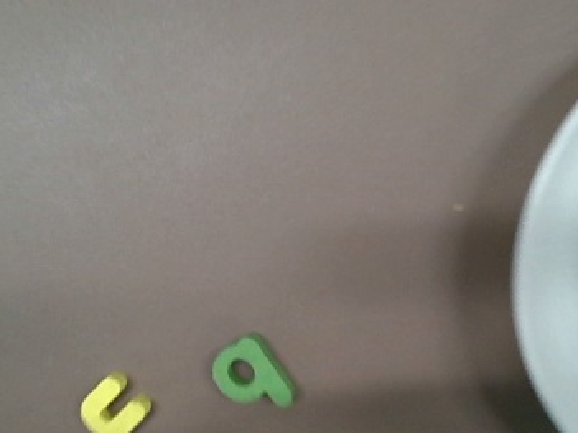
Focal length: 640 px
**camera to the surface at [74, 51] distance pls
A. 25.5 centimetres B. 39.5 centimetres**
A

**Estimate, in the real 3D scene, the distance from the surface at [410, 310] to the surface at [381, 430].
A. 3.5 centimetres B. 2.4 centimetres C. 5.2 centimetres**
C

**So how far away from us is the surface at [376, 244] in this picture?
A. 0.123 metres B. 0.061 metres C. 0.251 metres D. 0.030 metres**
C

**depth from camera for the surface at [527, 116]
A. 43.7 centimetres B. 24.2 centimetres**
B

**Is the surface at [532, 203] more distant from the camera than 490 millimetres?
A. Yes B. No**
B

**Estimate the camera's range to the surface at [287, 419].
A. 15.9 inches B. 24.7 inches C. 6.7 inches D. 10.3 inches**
D

